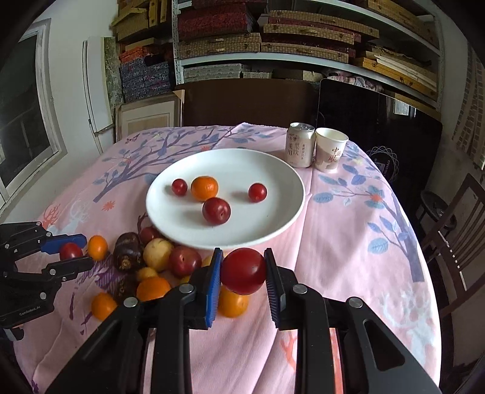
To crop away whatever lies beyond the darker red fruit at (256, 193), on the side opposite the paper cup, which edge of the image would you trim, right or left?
left
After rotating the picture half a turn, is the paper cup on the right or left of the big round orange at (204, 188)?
left
